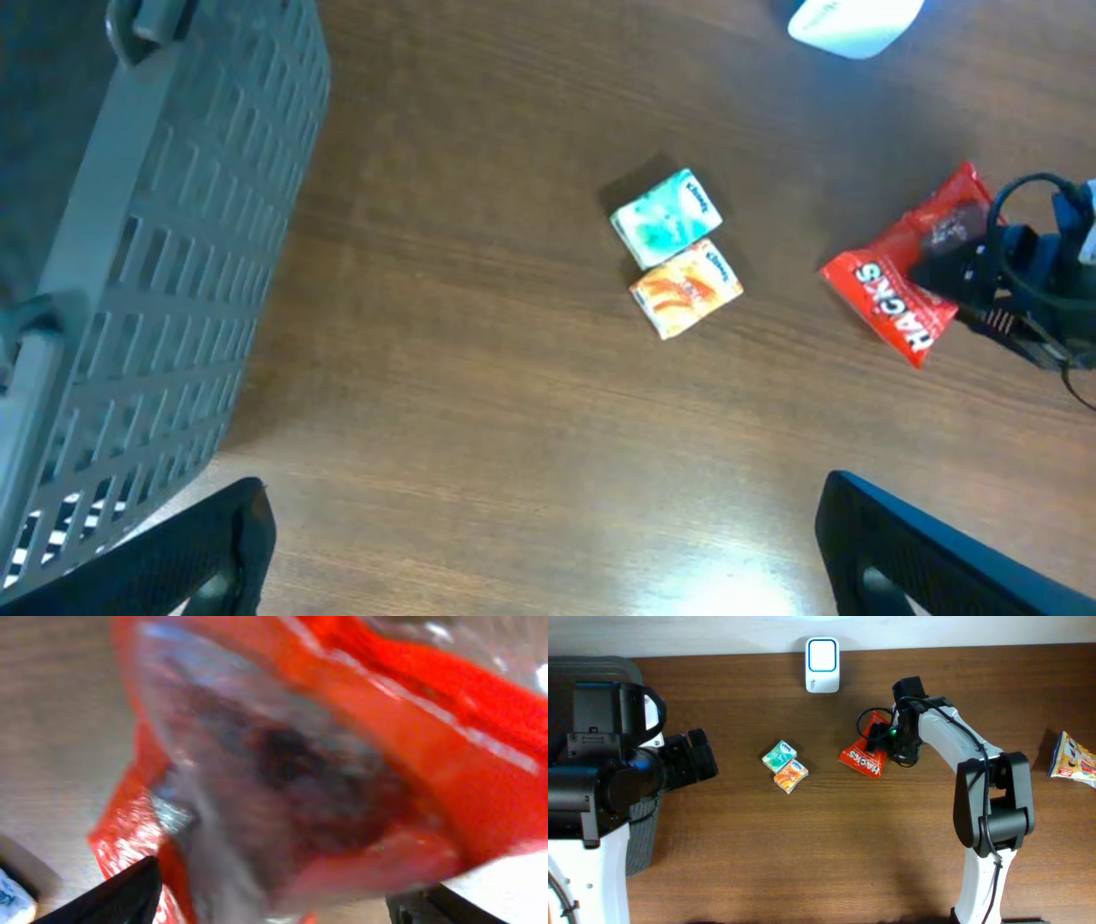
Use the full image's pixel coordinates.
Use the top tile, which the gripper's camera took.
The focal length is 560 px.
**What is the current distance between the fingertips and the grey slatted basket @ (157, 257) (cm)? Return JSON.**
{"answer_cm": 22.5}

